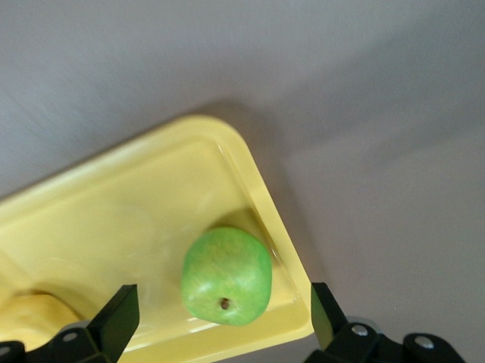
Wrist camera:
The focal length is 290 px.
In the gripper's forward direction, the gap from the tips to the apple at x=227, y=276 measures 2.2 inches.
